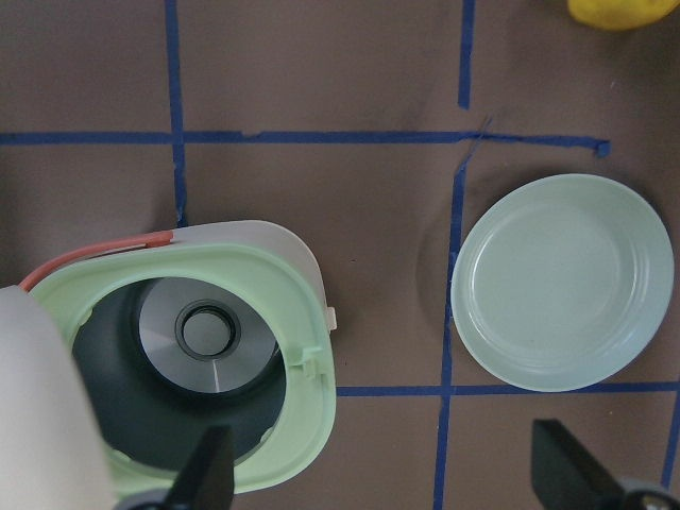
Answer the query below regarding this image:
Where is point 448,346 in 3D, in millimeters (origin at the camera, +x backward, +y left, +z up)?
(-444, -96, -82)

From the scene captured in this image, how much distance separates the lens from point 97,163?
401 mm

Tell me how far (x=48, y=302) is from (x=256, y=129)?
20.5cm

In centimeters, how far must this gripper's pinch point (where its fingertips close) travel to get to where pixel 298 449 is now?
13.0

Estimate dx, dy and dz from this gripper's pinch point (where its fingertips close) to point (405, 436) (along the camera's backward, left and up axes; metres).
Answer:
(-0.300, -0.047, -0.111)

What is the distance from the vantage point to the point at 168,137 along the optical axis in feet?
1.307

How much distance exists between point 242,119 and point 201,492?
33.0 cm

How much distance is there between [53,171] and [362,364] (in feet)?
1.007

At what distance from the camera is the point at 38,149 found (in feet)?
1.307

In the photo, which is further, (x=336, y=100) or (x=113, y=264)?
(x=336, y=100)

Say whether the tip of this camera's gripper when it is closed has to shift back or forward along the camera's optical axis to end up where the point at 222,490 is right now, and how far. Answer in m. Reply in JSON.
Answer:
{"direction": "back", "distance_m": 0.026}

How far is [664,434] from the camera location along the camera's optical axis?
0.468 metres

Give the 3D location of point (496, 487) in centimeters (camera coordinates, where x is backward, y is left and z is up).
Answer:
(-47.4, -14.8, -22.3)

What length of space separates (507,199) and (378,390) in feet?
0.664

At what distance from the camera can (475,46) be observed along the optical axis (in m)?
0.390

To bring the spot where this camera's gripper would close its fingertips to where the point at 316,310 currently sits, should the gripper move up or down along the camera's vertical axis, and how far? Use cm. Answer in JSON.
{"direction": "up", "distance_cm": 2.7}

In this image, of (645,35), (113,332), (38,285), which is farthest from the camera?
(645,35)

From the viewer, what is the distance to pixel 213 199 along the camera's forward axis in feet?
1.343

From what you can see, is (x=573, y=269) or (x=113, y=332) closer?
(x=113, y=332)

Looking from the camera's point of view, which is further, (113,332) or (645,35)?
(645,35)

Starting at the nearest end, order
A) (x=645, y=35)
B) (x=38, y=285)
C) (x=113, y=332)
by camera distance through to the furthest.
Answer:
(x=38, y=285) → (x=113, y=332) → (x=645, y=35)

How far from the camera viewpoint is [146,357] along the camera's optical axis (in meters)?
0.394

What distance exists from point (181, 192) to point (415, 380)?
26.3cm

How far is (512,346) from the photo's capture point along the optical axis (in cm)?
43.5

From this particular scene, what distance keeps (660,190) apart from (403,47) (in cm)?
25.0

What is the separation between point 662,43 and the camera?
15.44 inches

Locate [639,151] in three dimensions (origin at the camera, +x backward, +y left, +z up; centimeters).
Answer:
(-41.2, -24.8, 8.7)
